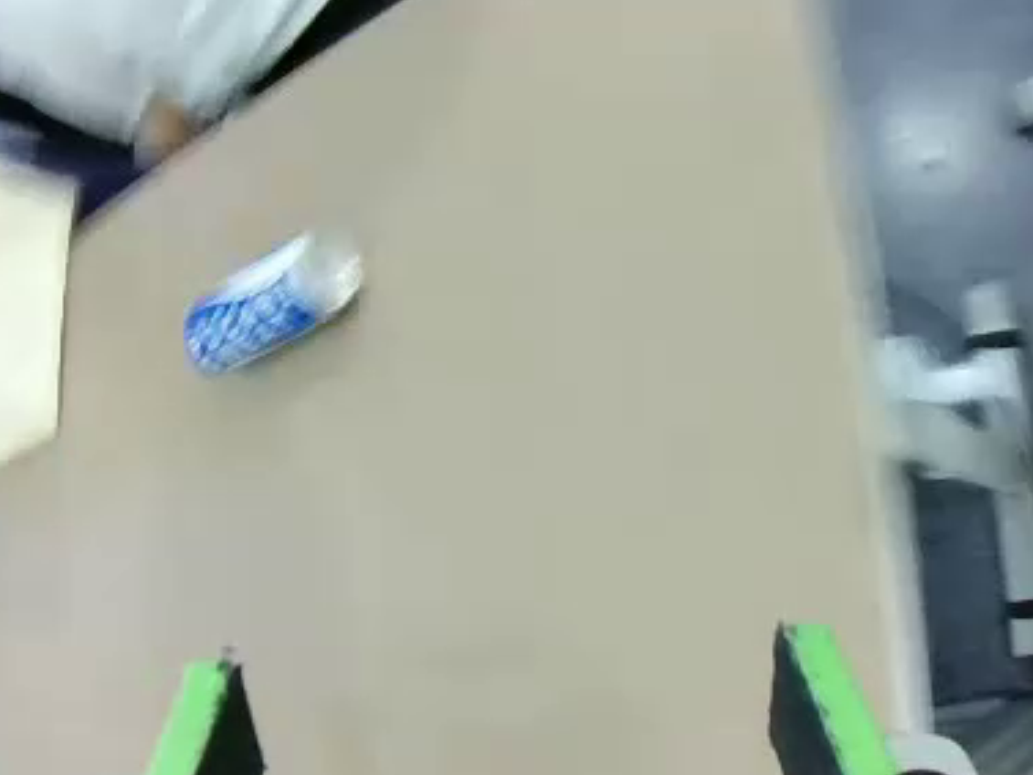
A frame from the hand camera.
What depth would a depth sensor at the camera report for the can (centimetres)?
Somewhere near 59.2 cm.

From this photo, how wide is the can (centimetres)?
5.7 cm or so.

